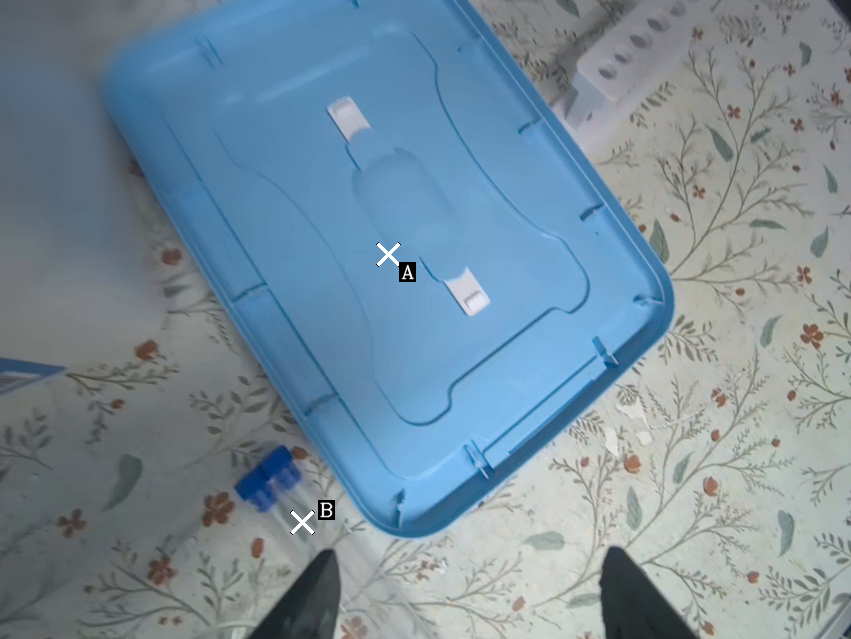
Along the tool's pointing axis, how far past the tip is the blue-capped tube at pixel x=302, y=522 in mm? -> 101
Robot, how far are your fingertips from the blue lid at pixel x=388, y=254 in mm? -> 204
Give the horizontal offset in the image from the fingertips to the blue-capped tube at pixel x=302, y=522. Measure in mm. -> left 89
